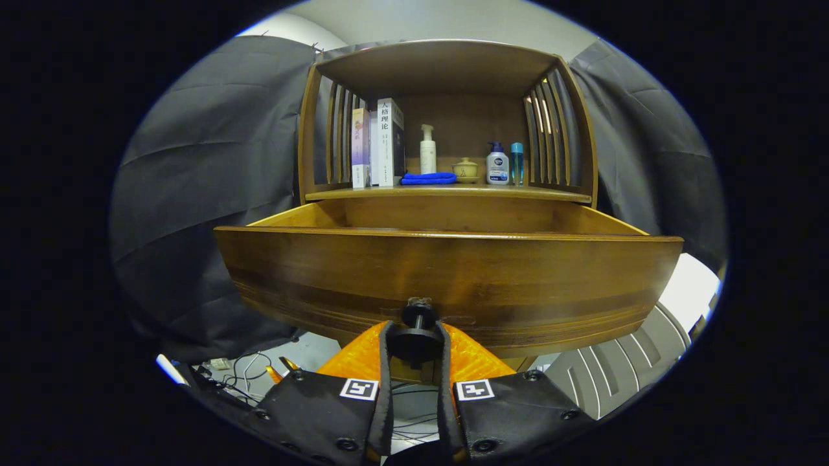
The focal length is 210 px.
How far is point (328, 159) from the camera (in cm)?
42.7
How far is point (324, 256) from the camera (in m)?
0.150
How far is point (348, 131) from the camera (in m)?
0.461
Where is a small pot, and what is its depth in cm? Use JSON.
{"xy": [464, 169], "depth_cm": 52.7}
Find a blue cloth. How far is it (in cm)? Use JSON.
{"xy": [432, 178], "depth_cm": 48.8}
